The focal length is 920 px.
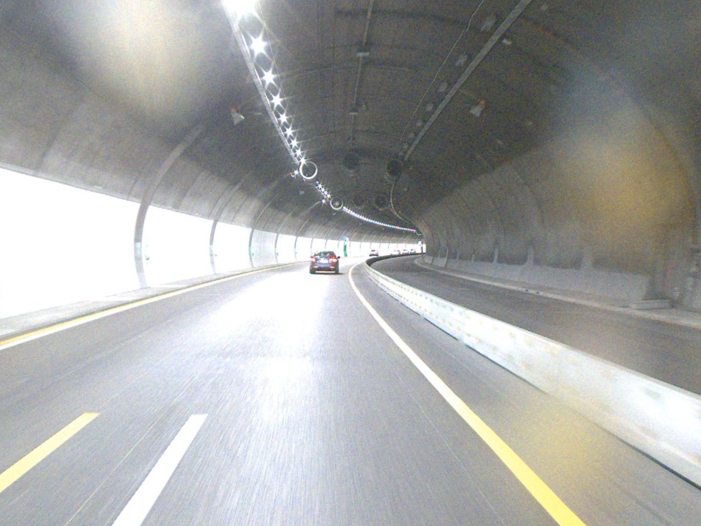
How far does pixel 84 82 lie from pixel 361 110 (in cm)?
2329

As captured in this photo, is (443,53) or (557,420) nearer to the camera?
(557,420)

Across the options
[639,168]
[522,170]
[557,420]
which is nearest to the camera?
[557,420]

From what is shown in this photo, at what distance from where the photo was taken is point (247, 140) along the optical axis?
4368 cm

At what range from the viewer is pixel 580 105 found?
28.0m

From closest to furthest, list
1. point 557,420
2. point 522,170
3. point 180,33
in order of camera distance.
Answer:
1. point 557,420
2. point 180,33
3. point 522,170

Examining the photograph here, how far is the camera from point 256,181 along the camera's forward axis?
58.9 m

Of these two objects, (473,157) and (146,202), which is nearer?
(146,202)

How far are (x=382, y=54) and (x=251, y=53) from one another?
6.14m

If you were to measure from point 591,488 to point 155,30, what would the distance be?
57.9 feet

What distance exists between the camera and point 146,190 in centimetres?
3316

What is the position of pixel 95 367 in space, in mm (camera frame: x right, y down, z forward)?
(-3269, 1273, 11674)

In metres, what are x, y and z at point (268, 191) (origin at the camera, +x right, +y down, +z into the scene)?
(-6.10, -5.07, 67.78)

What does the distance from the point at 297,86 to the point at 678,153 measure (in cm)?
1694

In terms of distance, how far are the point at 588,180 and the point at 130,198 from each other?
16.2m

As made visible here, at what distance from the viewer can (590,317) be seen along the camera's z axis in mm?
21988

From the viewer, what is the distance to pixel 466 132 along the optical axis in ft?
140

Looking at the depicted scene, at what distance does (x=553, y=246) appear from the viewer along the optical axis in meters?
40.1

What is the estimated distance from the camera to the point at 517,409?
352 inches

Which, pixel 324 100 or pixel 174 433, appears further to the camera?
pixel 324 100

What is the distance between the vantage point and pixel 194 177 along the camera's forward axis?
133ft

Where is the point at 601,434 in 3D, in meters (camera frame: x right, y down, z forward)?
(2.12, 1.38, 7.81)

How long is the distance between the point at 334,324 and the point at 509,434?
11.4 metres
